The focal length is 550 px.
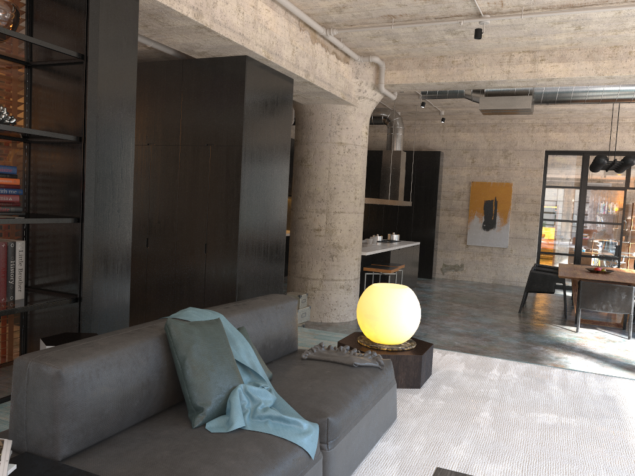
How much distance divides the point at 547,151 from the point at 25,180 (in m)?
11.4

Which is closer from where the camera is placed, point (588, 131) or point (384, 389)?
point (384, 389)

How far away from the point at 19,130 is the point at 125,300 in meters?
1.35

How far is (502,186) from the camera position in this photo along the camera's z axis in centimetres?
1266

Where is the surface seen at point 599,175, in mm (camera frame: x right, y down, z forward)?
(6207, -1383, 12085)

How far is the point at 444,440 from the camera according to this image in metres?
2.91

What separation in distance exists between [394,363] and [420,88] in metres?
4.95

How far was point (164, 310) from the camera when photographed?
5.66 metres

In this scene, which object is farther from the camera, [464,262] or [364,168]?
[464,262]

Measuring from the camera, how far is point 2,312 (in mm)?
3068

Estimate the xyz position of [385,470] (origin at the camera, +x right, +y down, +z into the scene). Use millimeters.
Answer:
(315, 1076, 2547)

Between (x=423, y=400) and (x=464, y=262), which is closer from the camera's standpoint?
(x=423, y=400)

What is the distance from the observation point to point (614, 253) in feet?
39.5

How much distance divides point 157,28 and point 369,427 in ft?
11.6

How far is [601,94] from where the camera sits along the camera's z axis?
23.3ft

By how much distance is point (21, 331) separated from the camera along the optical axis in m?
3.83

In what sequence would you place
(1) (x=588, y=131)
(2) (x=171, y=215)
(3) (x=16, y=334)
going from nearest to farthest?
(3) (x=16, y=334), (2) (x=171, y=215), (1) (x=588, y=131)

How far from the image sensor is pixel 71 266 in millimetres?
3650

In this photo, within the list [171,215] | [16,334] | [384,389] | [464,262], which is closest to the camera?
[384,389]

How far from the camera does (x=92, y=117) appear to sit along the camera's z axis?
3475mm

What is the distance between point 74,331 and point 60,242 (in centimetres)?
60

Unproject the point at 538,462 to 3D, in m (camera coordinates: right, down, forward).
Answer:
(1.09, 1.11, 2.71)

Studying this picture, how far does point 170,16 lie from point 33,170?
152 cm
